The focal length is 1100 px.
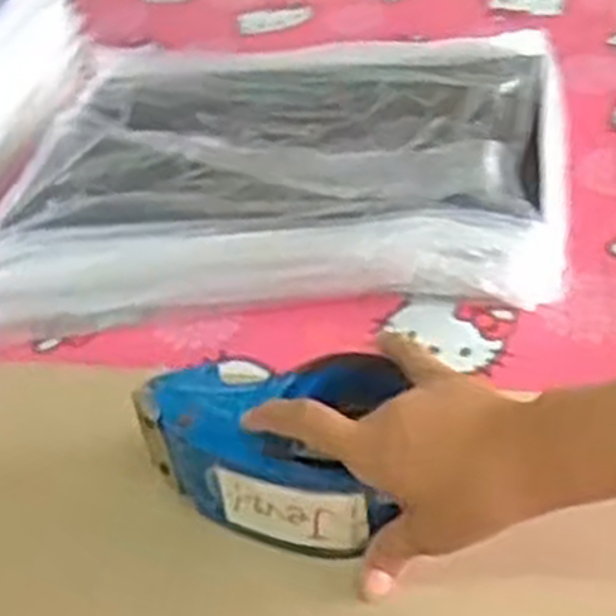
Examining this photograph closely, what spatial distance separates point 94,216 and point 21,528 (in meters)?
0.232

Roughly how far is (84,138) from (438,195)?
0.286 metres

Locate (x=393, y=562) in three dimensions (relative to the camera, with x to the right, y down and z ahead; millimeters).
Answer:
(42, 121, 537)

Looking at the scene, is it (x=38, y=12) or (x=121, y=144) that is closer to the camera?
(x=121, y=144)

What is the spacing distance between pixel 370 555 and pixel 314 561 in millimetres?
30

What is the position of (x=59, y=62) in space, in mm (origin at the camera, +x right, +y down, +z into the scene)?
(-212, -211, 947)

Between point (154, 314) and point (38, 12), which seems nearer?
point (154, 314)

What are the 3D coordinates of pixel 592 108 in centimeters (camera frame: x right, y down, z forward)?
(23.6, -16.5, 88.3)

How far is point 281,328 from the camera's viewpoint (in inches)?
28.37

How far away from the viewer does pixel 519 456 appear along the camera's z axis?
18.93 inches

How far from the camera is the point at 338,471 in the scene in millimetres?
529

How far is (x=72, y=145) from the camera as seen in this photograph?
821 mm

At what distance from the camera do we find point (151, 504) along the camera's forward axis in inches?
23.63

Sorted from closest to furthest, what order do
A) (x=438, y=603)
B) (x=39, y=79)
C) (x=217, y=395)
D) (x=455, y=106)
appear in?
(x=438, y=603), (x=217, y=395), (x=455, y=106), (x=39, y=79)

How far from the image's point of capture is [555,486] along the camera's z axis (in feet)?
1.561

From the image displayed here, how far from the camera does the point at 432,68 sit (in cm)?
86.6

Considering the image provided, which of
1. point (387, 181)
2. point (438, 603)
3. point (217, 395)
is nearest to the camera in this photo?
point (438, 603)

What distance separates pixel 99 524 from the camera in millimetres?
597

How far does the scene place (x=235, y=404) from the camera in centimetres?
57.3

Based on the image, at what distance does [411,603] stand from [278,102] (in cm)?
47.0

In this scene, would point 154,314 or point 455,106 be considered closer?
point 154,314

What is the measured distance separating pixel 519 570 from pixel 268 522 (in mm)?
126

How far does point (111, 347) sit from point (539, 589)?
13.01 inches
